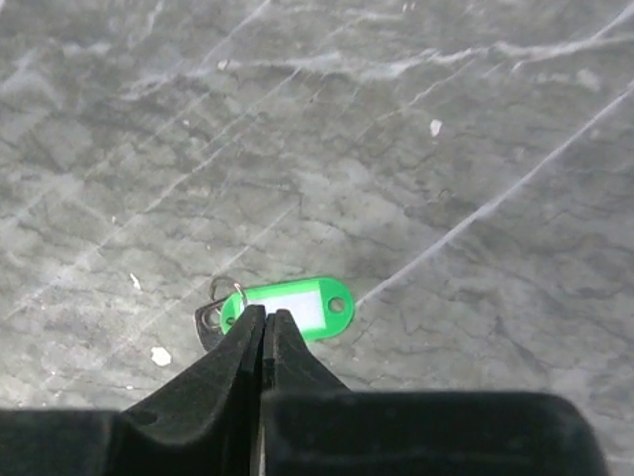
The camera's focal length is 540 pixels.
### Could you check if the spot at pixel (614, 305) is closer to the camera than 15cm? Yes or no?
No

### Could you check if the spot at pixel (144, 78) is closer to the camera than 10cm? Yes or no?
No

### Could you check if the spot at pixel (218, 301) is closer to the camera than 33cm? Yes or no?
Yes

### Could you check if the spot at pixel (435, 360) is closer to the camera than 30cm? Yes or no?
Yes

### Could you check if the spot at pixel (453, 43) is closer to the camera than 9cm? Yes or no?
No

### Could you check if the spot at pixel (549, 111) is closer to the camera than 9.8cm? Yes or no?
No

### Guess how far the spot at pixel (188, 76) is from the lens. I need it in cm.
The photo places the spot at pixel (188, 76) at a depth of 19.4cm.

